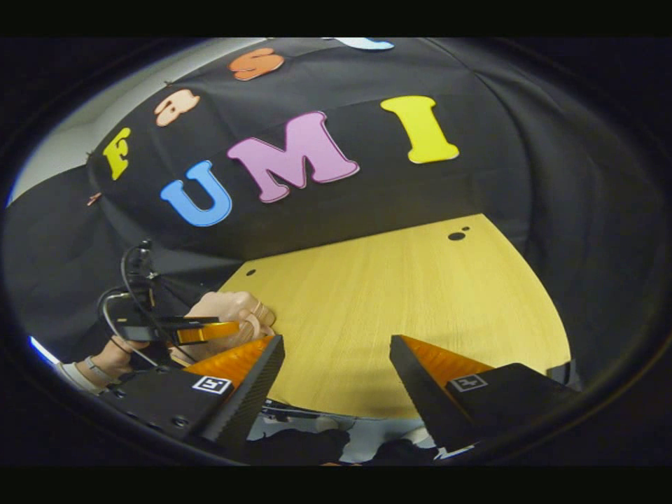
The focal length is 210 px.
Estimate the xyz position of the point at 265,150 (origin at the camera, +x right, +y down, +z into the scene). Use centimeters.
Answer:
(-23.3, -39.8, 60.9)

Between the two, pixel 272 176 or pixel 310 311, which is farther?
pixel 272 176

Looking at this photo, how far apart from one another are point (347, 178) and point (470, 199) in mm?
476

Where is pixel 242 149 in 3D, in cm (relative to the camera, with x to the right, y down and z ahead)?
(-32.1, -42.1, 60.1)

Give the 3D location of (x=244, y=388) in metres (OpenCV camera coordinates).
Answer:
(-0.042, 0.071, 0.070)

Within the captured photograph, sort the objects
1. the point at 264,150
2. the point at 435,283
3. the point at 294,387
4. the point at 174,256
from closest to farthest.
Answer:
the point at 294,387
the point at 435,283
the point at 264,150
the point at 174,256

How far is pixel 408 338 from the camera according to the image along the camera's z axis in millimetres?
133

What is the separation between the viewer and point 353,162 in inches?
24.78

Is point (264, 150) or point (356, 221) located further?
point (356, 221)

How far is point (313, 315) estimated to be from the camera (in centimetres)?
53.7

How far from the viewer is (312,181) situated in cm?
69.0

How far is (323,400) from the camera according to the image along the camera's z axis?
0.977 ft

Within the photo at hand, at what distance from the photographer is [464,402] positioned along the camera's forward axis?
1.89 inches

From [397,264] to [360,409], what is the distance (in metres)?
0.46

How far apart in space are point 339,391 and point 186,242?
0.89m

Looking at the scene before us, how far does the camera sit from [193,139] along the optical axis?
54.6cm

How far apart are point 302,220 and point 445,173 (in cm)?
57.2

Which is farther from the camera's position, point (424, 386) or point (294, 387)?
point (294, 387)

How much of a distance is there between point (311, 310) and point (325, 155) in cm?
54.3

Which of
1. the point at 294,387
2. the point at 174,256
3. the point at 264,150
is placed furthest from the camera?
the point at 174,256

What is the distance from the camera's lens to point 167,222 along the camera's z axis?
0.68 meters

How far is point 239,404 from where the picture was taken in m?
0.06

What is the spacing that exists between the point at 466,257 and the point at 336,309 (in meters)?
0.40
